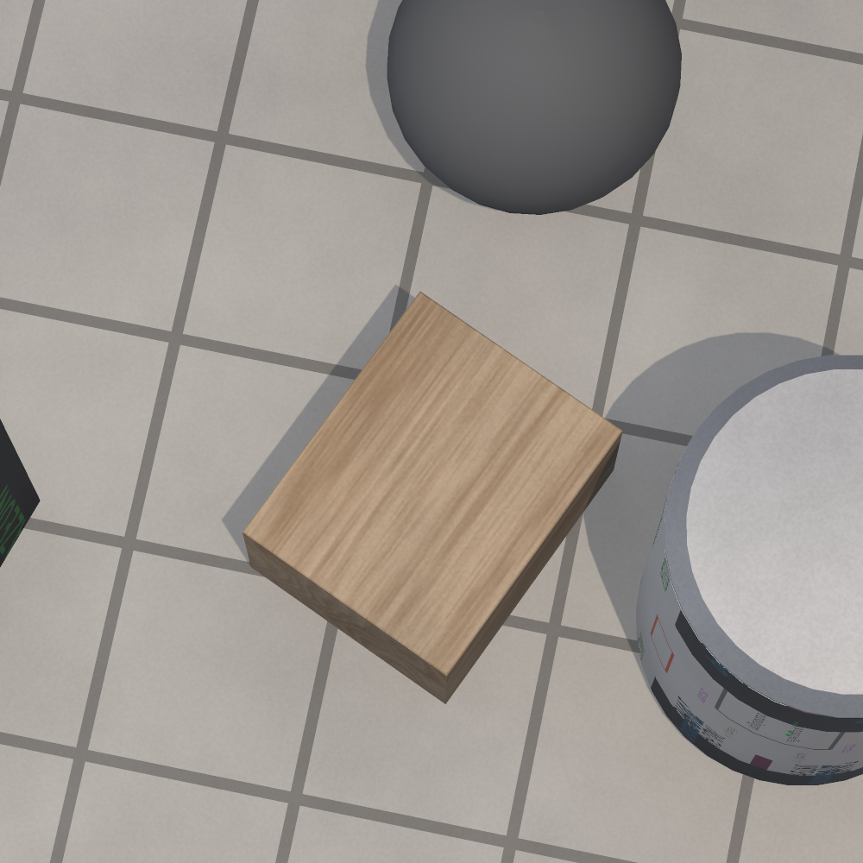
(1) How far away does the block near (x=432, y=496) sit from the point where this was shot?
Solution: Its depth is about 31.5 inches.
(2) Estimate the true distance between the spot at (x=292, y=506) and the ball near (x=533, y=95).
Solution: It comes to 4.1 inches.
(3) How far away does the ball near (x=533, y=95) sit from the point where this was shot?
Solution: I'd say 31.4 inches.
(4) For this image, determine the depth of the spot at (x=292, y=506).
Solution: It's about 31.5 inches away.
(5) How far would I have to move to get from the spot at (x=405, y=103) to the block near (x=432, y=496) in a straight line?
Solution: ~3.5 inches
(6) What's the depth of the spot at (x=713, y=170) in this frame?
Solution: I'd say 33.9 inches.
(7) Would the spot at (x=405, y=103) be more than 50 inches from the camera in this shot?
Solution: No.
